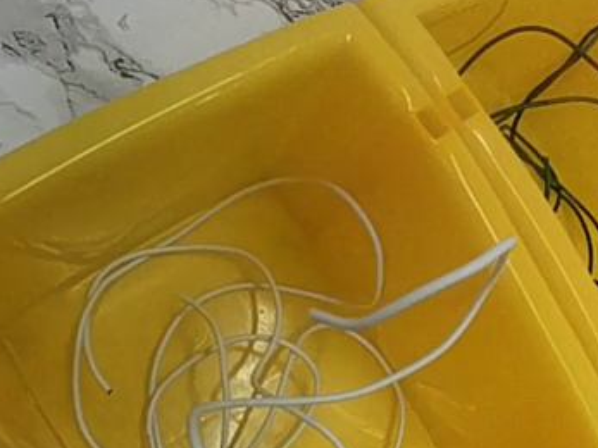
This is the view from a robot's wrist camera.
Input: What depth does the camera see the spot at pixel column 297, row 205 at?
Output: 0.184 metres from the camera.
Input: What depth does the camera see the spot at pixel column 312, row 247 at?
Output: 0.187 metres from the camera.
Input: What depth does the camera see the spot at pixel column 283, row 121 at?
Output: 0.145 metres from the camera.
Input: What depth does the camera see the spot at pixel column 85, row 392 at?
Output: 0.153 metres from the camera.
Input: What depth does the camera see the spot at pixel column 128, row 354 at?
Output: 0.160 metres from the camera.
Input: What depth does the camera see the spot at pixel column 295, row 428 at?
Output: 0.170 metres from the camera.
